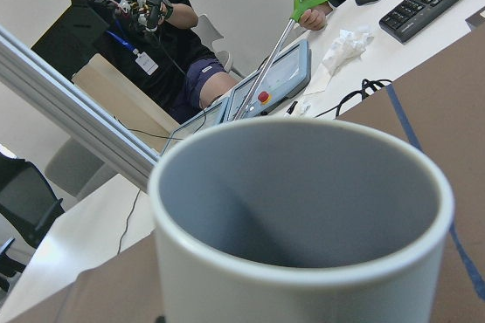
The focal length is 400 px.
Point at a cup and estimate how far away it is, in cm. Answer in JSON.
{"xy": [294, 220], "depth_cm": 16.0}
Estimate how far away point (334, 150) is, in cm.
14.7
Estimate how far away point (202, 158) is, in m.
0.140
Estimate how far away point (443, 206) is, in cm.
11.2
